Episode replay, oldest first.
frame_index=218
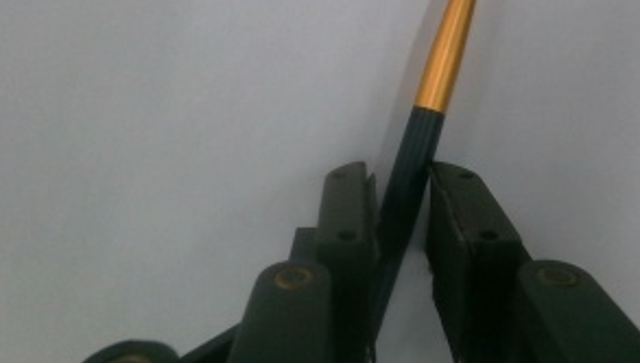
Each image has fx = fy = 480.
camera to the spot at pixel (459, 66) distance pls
The z-distance from the camera to the spot at pixel (459, 66) is 106 millimetres.
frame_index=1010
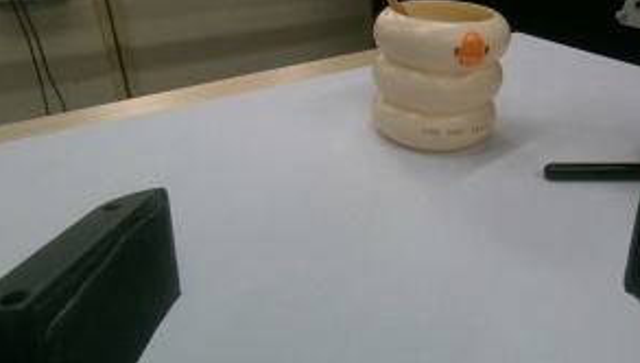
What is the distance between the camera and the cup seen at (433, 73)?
The range from the camera to the cup seen at (433, 73) is 333 millimetres.
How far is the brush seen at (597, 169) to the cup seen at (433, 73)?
Measured in 3D, the distance from the brush seen at (597, 169) to the cup seen at (433, 73) is 138 millimetres.
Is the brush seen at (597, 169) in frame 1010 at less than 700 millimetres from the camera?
yes
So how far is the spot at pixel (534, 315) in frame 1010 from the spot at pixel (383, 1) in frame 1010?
The distance of the spot at pixel (534, 315) in frame 1010 from the spot at pixel (383, 1) in frame 1010 is about 1422 millimetres.
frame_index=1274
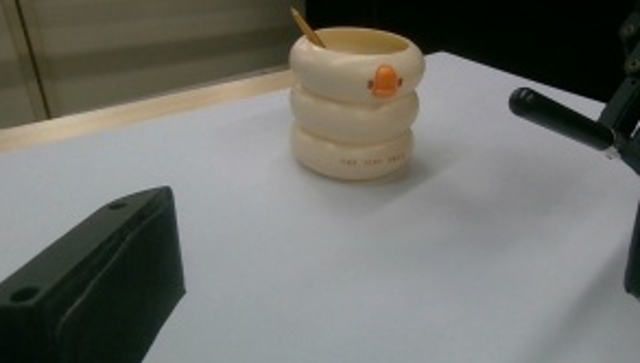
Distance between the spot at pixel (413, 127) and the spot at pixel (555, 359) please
The real-world distance between the spot at pixel (413, 127) and the spot at pixel (555, 359) is approximately 274 millimetres.
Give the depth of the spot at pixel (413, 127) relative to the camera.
From the lens, the spot at pixel (413, 127) is about 463 millimetres away.
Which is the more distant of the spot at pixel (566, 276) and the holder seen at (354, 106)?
Of the spot at pixel (566, 276) and the holder seen at (354, 106), the more distant from the viewpoint is the holder seen at (354, 106).
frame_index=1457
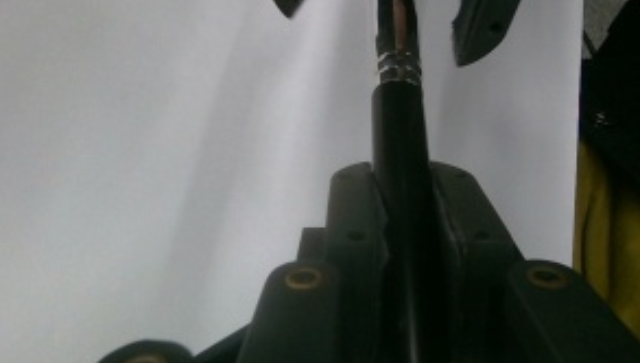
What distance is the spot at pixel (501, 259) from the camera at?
The camera sees the spot at pixel (501, 259) at a depth of 69 millimetres.
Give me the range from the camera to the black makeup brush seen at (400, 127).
Judging by eye, the black makeup brush seen at (400, 127) is 89 millimetres from the camera.
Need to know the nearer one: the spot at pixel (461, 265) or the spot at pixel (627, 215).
Comparing the spot at pixel (461, 265) and the spot at pixel (627, 215), the smaller distance from the camera belongs to the spot at pixel (461, 265).
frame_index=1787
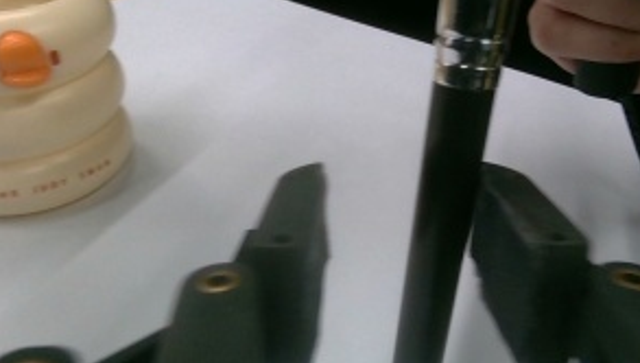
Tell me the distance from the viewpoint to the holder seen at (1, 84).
Looking through the camera, the holder seen at (1, 84) is about 194 millimetres away.
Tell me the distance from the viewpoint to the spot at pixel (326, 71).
The spot at pixel (326, 71) appears at a camera distance of 404 millimetres.
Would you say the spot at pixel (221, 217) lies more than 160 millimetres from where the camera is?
yes
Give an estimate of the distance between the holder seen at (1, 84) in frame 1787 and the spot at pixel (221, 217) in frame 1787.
The segment joining the holder seen at (1, 84) in frame 1787 and the spot at pixel (221, 217) in frame 1787 has a length of 113 millimetres.
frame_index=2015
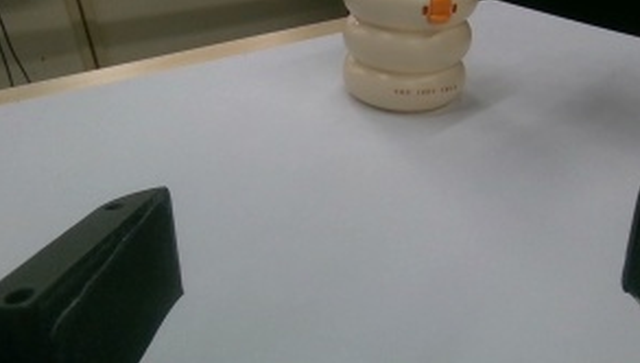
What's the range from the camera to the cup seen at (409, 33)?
Relative to the camera, the cup seen at (409, 33) sits at a depth of 336 millimetres.
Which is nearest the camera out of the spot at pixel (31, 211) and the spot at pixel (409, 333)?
Checking the spot at pixel (31, 211) against the spot at pixel (409, 333), the one with less depth is the spot at pixel (409, 333).
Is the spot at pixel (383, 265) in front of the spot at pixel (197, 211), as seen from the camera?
yes
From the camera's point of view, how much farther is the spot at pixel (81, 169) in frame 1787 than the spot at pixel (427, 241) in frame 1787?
The depth gap between the spot at pixel (427, 241) in frame 1787 and the farther spot at pixel (81, 169) in frame 1787 is 151 millimetres.
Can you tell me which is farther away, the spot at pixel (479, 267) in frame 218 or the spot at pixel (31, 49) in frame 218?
Ranking the spot at pixel (479, 267) in frame 218 and the spot at pixel (31, 49) in frame 218 by depth, the farther comes out as the spot at pixel (31, 49) in frame 218.
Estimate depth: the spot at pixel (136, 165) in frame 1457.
The spot at pixel (136, 165) in frame 1457 appears at a camera distance of 174 millimetres.
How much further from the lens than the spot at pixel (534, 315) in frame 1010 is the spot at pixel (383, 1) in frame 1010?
Taking the spot at pixel (534, 315) in frame 1010 as the reference, the spot at pixel (383, 1) in frame 1010 is farther away by 1265 millimetres.
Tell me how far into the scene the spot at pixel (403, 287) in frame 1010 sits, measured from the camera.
Judging by eye, the spot at pixel (403, 287) in frame 1010 is 245 millimetres from the camera.
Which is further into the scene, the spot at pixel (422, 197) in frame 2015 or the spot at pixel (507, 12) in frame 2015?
Between the spot at pixel (422, 197) in frame 2015 and the spot at pixel (507, 12) in frame 2015, the greater distance from the camera belongs to the spot at pixel (507, 12) in frame 2015.
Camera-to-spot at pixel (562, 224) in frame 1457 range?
The spot at pixel (562, 224) in frame 1457 is at a depth of 189 millimetres.
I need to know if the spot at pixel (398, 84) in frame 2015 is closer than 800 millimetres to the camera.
yes
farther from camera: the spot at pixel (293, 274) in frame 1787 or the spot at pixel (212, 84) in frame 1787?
Seen from the camera, of the spot at pixel (293, 274) in frame 1787 and the spot at pixel (212, 84) in frame 1787 the further one is the spot at pixel (212, 84) in frame 1787.
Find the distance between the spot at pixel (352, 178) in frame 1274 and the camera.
The depth of the spot at pixel (352, 178) in frame 1274 is 362 millimetres.
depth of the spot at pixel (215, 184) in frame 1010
The depth of the spot at pixel (215, 184) in frame 1010 is 333 millimetres.
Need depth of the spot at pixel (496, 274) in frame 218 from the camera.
The depth of the spot at pixel (496, 274) in frame 218 is 69 millimetres.
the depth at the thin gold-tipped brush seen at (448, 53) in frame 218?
The depth at the thin gold-tipped brush seen at (448, 53) in frame 218 is 104 millimetres.
